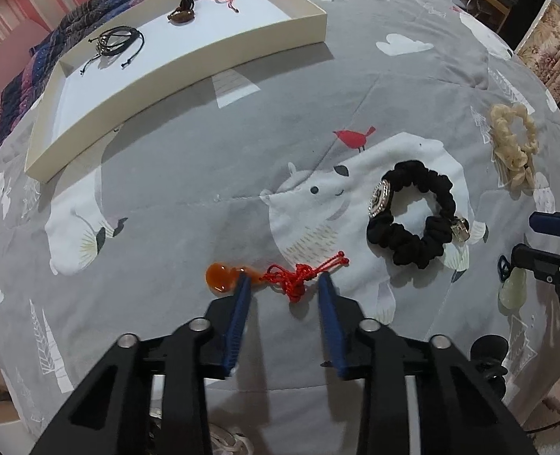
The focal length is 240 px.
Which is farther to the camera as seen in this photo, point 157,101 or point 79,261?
point 157,101

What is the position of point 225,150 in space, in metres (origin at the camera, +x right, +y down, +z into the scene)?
(-0.037, -0.052, 0.157)

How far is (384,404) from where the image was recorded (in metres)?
0.044

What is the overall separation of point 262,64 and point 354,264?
177 mm

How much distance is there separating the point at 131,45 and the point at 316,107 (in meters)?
0.272

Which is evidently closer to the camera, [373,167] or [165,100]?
[373,167]

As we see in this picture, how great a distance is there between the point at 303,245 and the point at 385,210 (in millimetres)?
51

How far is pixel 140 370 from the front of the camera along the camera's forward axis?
0.056 m

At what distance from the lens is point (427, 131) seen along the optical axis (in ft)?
0.502

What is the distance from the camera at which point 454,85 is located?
164mm

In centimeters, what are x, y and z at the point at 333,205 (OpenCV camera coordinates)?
(3.2, -1.3, 14.3)

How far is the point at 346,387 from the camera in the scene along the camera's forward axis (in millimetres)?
119

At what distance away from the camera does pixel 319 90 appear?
165 millimetres

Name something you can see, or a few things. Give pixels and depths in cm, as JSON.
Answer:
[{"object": "bed quilt", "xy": [212, 173], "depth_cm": 15.3}]

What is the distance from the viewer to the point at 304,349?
126 millimetres

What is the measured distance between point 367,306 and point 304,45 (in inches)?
8.70

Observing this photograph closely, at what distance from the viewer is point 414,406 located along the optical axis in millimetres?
110

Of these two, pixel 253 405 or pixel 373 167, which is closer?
pixel 253 405
